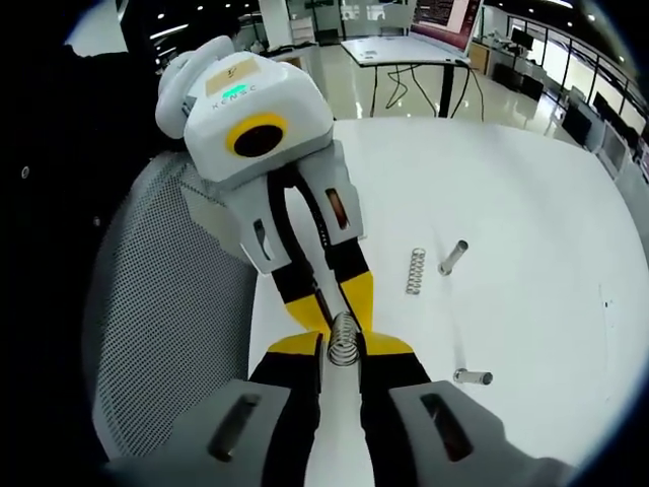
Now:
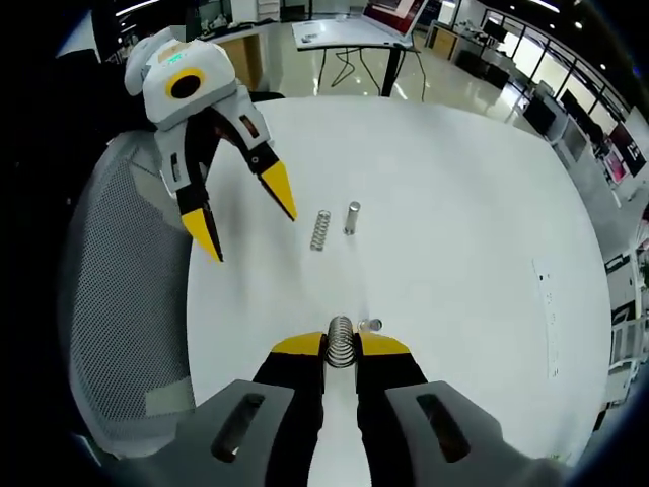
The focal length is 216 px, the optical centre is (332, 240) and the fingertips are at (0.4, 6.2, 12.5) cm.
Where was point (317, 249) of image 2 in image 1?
[414, 293]
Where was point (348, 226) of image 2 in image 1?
[445, 265]
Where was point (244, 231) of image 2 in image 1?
[324, 269]
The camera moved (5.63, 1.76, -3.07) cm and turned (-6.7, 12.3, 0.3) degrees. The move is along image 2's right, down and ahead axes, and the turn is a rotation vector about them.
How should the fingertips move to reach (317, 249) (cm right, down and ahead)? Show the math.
In image 1: (414, 293)
Lens distortion: too large to triangulate
Estimated depth ≈ 27.0 cm
Right of the camera = (x - centre x) * depth / focal length = (317 - 332) * 27.0 / 216 = -1.9 cm
Down from the camera = (y - centre y) * depth / focal length = (249 - 240) * 27.0 / 216 = 1.1 cm
From the fingertips = (right, down, depth) - fingertips = (-1.9, 1.1, 27.0) - (0.4, 6.2, 12.5) = (-2.3, -5.1, 14.5) cm
If I closed now, would that point be between the fingertips? no
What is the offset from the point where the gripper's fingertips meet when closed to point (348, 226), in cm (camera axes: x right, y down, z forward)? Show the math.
In image 1: (445, 265)
Lens distortion: too large to triangulate
Estimated depth ≈ 26.5 cm
Right of the camera = (x - centre x) * depth / focal length = (348 - 332) * 26.5 / 216 = 2.0 cm
Down from the camera = (y - centre y) * depth / focal length = (226 - 240) * 26.5 / 216 = -1.7 cm
From the fingertips = (right, down, depth) - fingertips = (2.0, -1.7, 26.5) - (0.4, 6.2, 12.5) = (1.6, -7.9, 14.0) cm
If I closed now, would that point be between the fingertips? no
